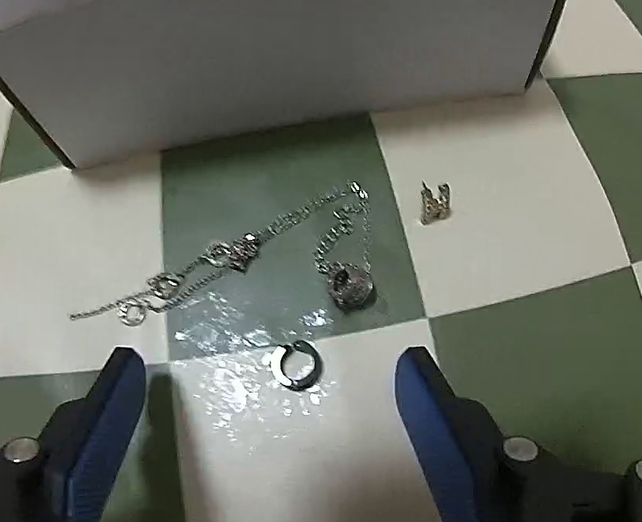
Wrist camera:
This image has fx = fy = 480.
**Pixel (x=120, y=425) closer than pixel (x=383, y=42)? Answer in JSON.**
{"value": true}

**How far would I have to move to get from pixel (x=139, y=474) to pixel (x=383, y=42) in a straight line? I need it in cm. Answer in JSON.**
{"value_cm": 13.9}

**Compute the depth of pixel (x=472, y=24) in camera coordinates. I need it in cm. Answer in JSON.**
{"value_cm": 12.3}

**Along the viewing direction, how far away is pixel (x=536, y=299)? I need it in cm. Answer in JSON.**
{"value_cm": 12.9}

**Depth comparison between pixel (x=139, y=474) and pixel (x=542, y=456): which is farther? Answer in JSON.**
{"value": "pixel (x=139, y=474)"}

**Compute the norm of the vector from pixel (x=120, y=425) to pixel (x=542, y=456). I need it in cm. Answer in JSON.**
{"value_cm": 8.6}

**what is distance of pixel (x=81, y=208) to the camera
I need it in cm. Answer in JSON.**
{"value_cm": 14.7}

